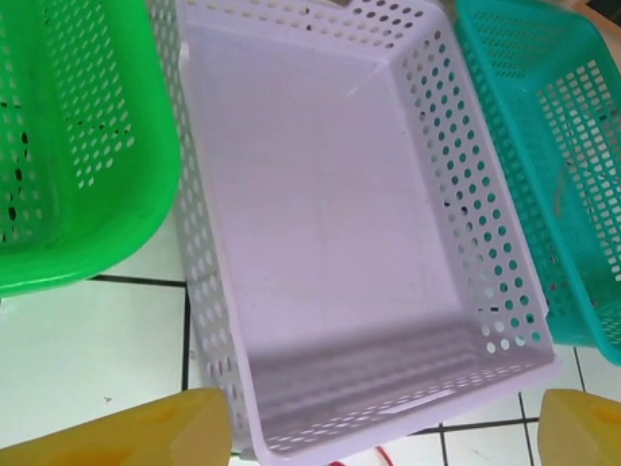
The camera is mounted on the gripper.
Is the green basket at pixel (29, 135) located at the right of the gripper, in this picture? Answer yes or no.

No.

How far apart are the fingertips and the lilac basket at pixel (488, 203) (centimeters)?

~36.9 centimeters.

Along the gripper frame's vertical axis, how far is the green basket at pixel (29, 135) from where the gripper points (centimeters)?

Down: 2.2 centimeters.

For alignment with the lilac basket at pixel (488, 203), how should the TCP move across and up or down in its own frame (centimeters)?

Right: 9.0 centimeters / down: 11.5 centimeters.

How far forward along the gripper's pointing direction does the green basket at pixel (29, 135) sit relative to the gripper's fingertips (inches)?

~9.0 inches.

